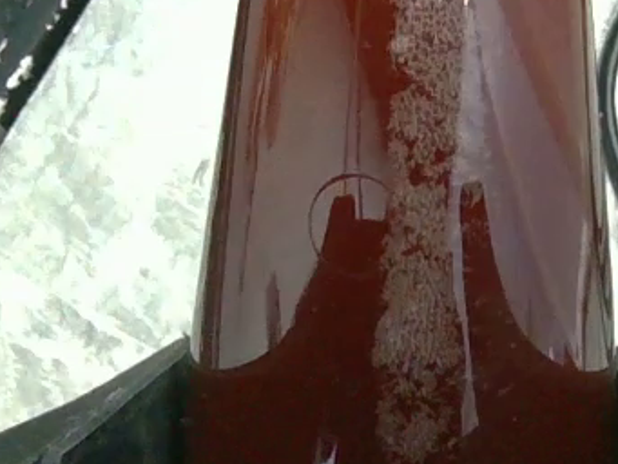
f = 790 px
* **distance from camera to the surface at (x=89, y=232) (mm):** 241
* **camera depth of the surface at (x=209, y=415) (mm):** 114
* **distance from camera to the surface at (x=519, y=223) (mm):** 98
